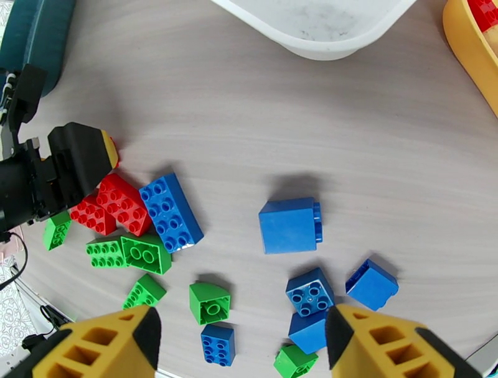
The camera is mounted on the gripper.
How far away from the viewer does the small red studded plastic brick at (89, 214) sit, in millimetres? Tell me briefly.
Maybe 250 millimetres.
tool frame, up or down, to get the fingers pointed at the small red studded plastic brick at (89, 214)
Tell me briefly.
Shift down.
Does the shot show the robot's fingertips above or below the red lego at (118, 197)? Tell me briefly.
The robot's fingertips appear below the red lego at (118, 197) in the shot.
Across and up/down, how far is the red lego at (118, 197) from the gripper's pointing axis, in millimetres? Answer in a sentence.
It's 124 millimetres to the left and 25 millimetres down in the gripper's frame.
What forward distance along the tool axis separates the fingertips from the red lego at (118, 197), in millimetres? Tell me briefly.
Still 144 millimetres.
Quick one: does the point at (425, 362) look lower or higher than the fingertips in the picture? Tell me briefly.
The point at (425, 362) is lower in the picture.
